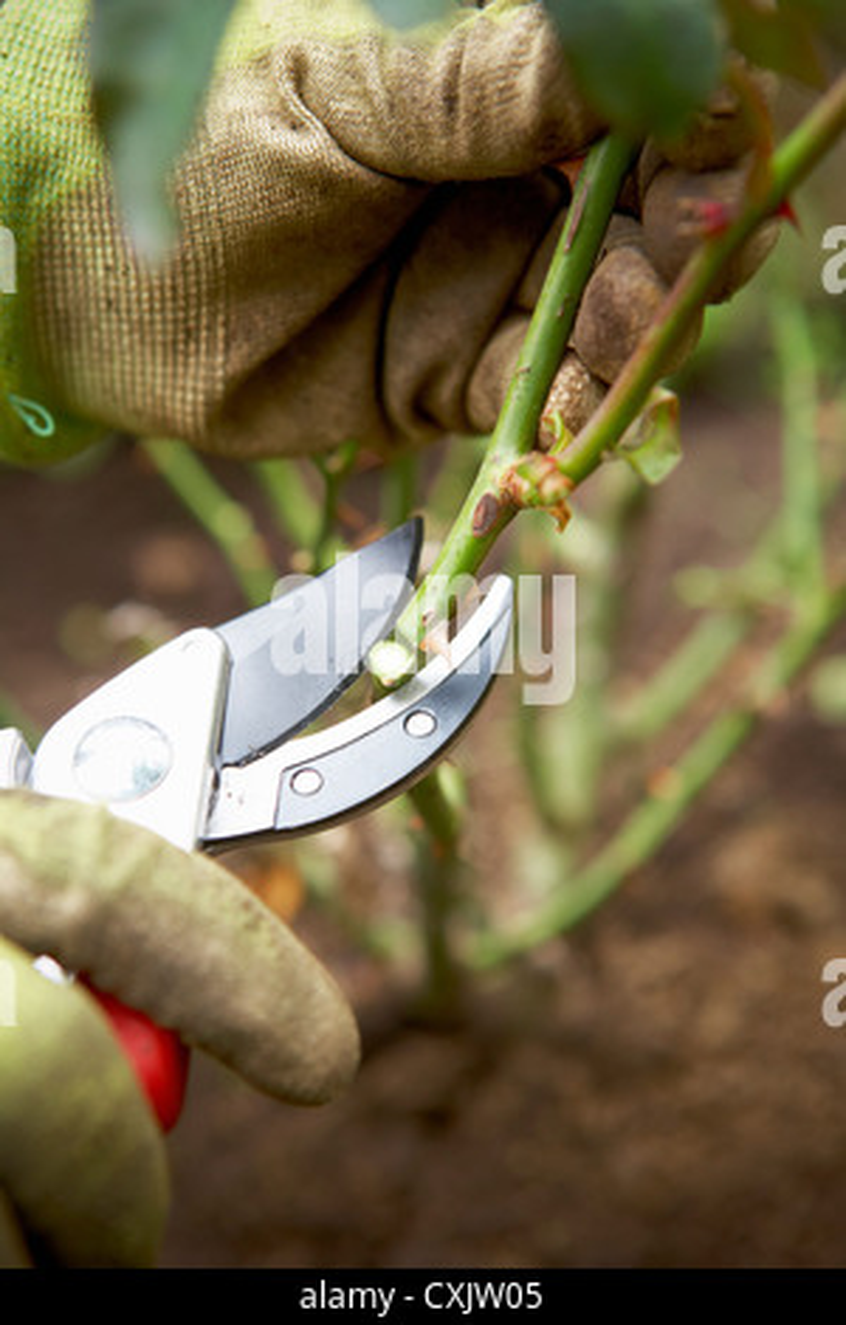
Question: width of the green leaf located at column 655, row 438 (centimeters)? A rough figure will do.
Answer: 1 cm.

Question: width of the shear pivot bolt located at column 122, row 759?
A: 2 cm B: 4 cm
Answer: A

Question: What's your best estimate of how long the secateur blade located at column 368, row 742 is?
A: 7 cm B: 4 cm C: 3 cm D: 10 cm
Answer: A

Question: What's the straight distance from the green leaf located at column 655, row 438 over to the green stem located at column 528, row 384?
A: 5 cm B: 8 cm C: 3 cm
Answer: C

